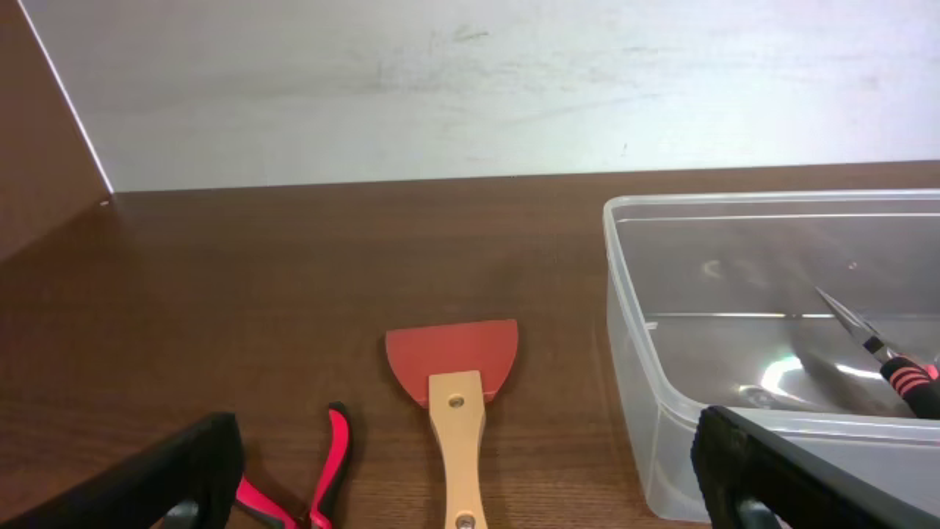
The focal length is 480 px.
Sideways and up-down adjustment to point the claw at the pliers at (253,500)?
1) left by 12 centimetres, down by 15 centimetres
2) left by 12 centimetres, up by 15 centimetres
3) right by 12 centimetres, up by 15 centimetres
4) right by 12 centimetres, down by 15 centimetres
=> 1) left by 12 centimetres, down by 15 centimetres
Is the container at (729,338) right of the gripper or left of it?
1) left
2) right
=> 2) right
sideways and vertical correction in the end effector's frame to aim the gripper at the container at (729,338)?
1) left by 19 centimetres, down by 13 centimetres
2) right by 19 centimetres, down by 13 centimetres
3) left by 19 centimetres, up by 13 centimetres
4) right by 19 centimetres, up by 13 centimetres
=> 2) right by 19 centimetres, down by 13 centimetres
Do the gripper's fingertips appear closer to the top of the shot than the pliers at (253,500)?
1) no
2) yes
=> 2) yes
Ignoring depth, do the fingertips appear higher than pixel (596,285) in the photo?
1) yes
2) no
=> 2) no
